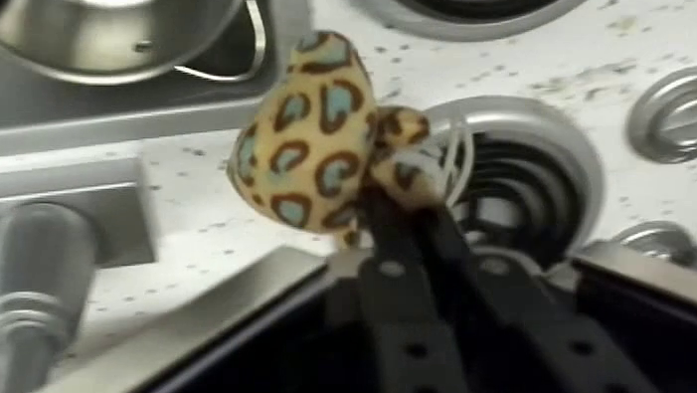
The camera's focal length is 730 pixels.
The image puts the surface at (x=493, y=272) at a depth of 133 mm.
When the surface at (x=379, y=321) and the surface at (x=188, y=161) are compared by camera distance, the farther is the surface at (x=188, y=161).
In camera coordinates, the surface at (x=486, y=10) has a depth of 290 mm.
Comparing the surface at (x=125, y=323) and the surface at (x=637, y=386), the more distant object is the surface at (x=125, y=323).
